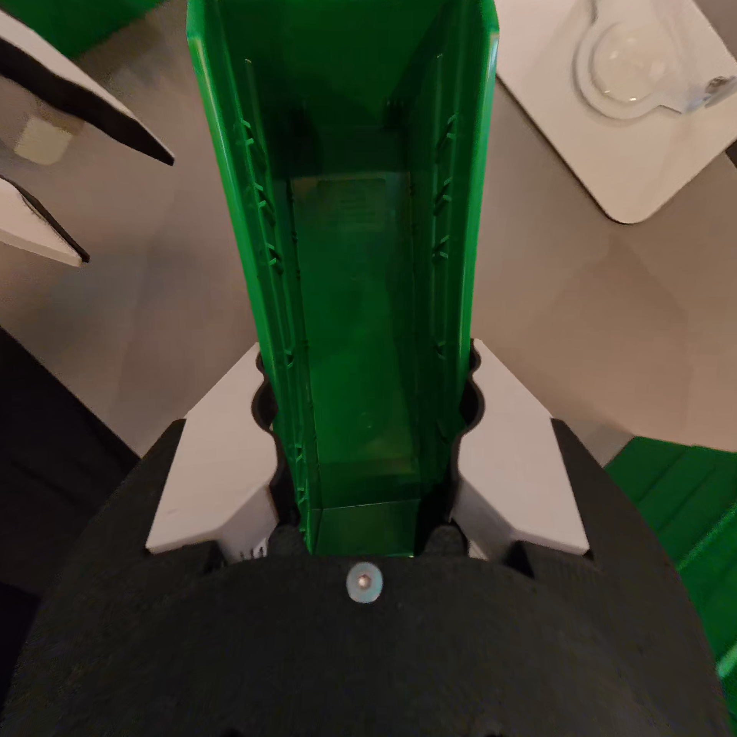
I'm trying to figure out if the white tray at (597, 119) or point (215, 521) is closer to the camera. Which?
Point (215, 521) is closer.

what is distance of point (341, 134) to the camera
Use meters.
0.182 m or so.

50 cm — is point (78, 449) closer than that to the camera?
Yep.

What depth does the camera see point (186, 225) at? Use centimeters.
It's about 26.2 cm away.

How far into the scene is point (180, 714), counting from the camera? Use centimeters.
Estimated at 3.7 cm.

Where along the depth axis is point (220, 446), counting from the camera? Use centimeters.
It's about 7.8 cm away.

